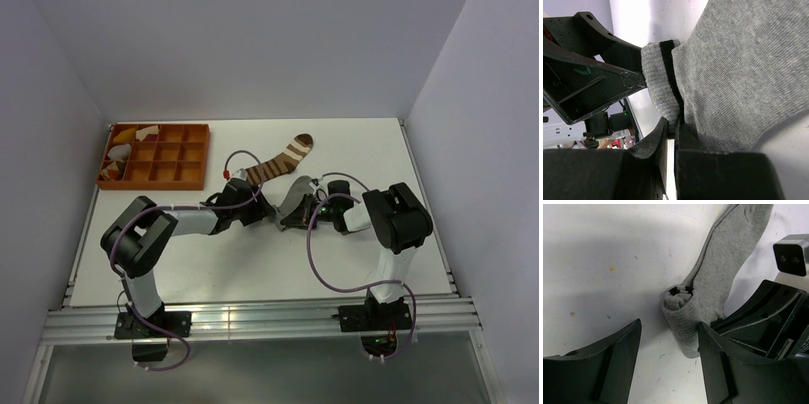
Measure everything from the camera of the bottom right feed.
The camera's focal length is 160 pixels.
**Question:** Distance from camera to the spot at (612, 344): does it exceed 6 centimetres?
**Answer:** yes

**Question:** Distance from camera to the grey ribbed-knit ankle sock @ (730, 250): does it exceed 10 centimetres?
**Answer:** yes

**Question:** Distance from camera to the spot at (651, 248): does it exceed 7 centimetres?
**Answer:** yes

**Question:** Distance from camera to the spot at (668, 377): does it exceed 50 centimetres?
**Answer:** no

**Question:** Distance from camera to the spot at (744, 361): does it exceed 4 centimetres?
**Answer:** yes

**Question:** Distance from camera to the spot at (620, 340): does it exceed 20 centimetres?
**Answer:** no

